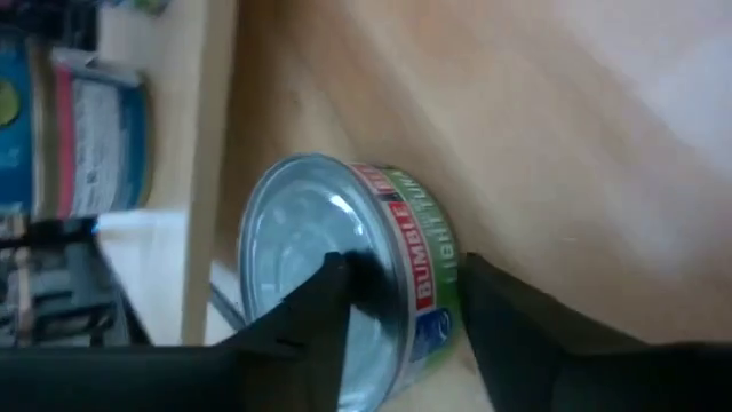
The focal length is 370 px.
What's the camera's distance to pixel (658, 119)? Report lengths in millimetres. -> It's about 75mm away.
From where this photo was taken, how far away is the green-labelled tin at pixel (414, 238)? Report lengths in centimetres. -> 10.0cm.
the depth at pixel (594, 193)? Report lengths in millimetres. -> That's 83mm.
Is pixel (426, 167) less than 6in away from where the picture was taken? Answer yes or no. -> Yes.
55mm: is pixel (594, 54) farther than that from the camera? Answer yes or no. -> Yes.
